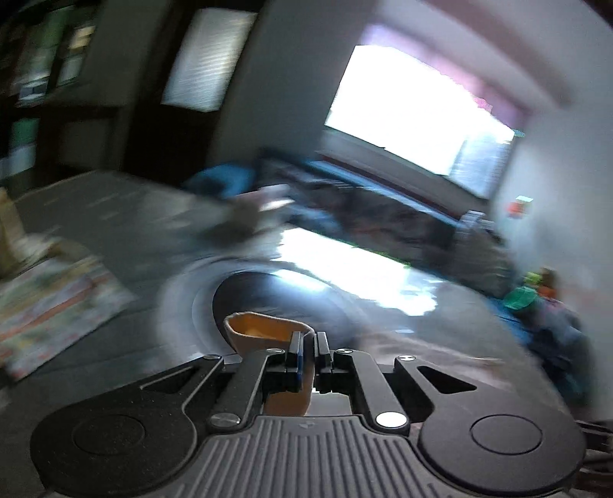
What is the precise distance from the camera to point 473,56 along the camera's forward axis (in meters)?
1.913

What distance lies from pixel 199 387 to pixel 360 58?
305.8 centimetres

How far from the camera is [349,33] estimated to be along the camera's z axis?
1.579 metres

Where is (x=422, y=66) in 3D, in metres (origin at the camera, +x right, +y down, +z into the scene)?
(1.160, -2.079, 2.199)

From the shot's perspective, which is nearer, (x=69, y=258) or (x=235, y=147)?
(x=69, y=258)

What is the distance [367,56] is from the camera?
2199 mm

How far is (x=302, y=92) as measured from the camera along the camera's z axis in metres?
1.785

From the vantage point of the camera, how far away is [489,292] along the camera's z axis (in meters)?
1.983

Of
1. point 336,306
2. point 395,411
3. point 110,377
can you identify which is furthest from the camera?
point 336,306

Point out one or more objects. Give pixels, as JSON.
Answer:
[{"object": "patterned garment", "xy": [50, 302]}, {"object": "cream garment", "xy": [264, 331]}]

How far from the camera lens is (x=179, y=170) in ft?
6.898

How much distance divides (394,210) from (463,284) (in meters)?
0.828

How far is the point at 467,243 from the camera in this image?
6.712 ft

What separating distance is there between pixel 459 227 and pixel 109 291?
7.745 ft

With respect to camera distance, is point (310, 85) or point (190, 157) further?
point (190, 157)

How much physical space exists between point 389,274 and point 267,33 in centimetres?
203.1

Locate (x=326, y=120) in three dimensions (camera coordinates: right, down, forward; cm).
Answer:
(13.5, -109.8, 189.1)

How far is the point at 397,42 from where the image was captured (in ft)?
6.829
